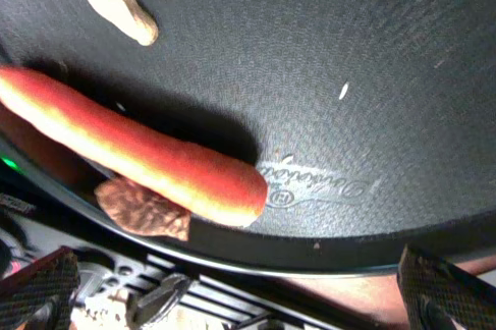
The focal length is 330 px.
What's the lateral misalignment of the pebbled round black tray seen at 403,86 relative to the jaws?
74 mm to the right
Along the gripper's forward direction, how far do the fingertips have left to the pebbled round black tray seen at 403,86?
77 mm
